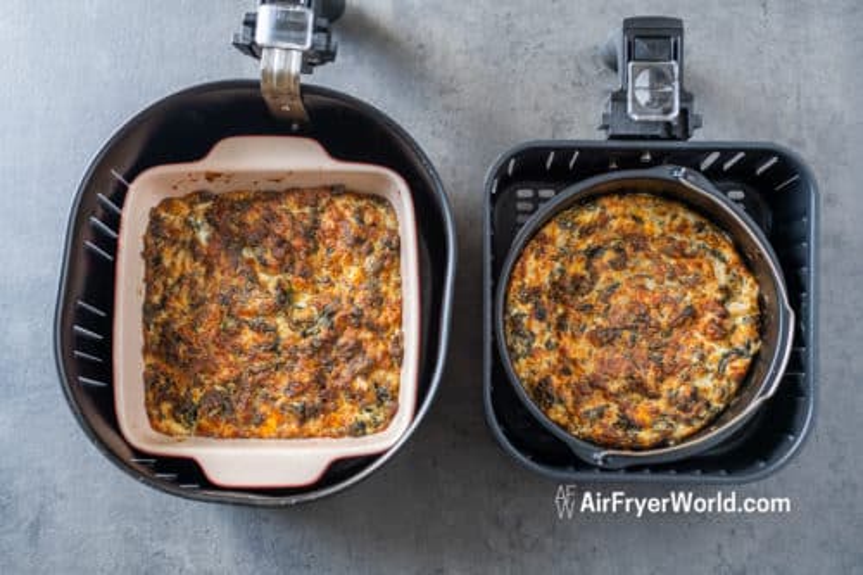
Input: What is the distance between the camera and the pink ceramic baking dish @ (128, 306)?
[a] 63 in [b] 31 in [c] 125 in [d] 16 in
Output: b
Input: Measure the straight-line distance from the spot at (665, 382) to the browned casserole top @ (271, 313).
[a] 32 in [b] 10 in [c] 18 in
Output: b
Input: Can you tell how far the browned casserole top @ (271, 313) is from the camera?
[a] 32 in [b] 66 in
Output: a
